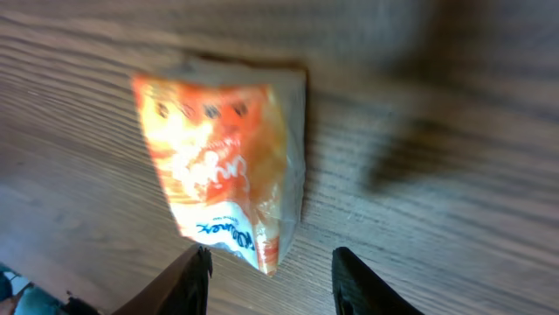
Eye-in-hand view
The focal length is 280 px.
1. Does the orange-and-white crinkled foil snack packet at pixel [222, 109] lie on the left-hand or right-hand side of the gripper?
left
2. Along the approach axis, how far is the orange-and-white crinkled foil snack packet at pixel [222, 109] ahead of the jaws (cm)? Just the number.
0.7
3. My hand camera: how far up or down to the orange-and-white crinkled foil snack packet at pixel [222, 109] from my aim (cm)? Just the number. Use signs: + is up.
5.0
